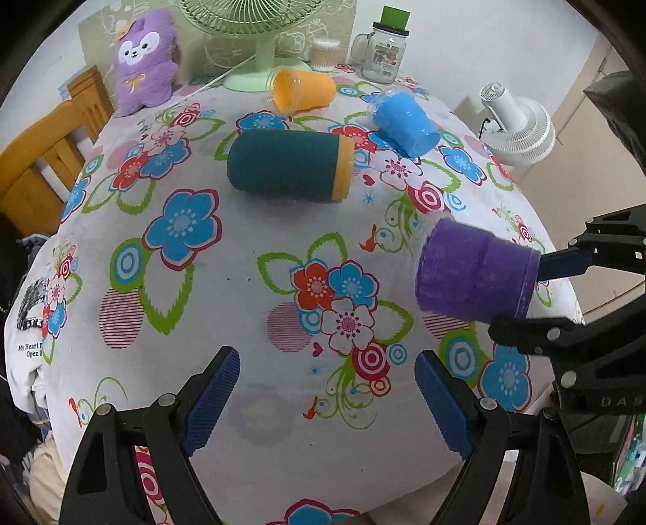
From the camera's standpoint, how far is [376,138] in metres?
0.29

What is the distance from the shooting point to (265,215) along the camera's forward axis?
8.54 inches

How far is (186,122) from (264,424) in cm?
39.4

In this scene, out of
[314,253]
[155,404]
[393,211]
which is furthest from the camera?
[393,211]

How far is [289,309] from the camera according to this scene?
0.19 metres

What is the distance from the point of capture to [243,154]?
0.18m

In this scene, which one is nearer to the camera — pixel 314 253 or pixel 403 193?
pixel 314 253

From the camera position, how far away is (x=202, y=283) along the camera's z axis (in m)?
0.18

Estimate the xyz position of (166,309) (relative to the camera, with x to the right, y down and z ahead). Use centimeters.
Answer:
(-13.0, 2.3, 17.2)

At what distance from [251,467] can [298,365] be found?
0.288ft

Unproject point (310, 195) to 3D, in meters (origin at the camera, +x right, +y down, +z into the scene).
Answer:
(-0.013, -0.075, 0.210)

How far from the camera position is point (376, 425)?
0.16 m

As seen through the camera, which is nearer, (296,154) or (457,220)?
(296,154)

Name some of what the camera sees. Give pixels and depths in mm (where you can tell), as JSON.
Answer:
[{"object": "white fan", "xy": [517, 125]}, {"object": "purple plush", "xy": [145, 64]}, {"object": "glass jar", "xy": [384, 52]}, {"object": "orange cup", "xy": [303, 91], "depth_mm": 247}, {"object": "blue cup", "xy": [403, 121], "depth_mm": 243}, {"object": "purple cup", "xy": [471, 274], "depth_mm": 120}]

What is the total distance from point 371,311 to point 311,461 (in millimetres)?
124

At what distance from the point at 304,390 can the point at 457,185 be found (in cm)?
29.6

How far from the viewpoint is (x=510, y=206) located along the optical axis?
0.916 ft

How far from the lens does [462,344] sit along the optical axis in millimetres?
190
